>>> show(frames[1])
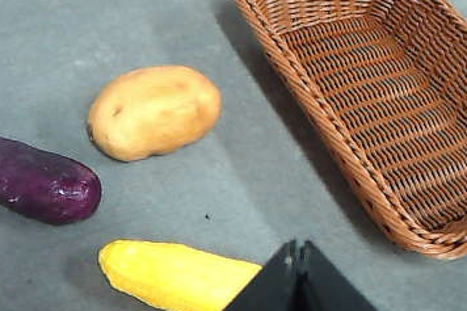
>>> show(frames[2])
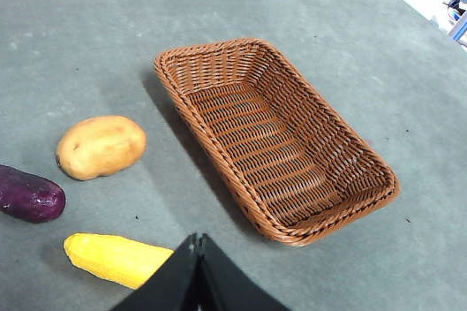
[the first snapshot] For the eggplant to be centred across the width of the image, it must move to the right.
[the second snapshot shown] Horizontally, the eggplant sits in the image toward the left.
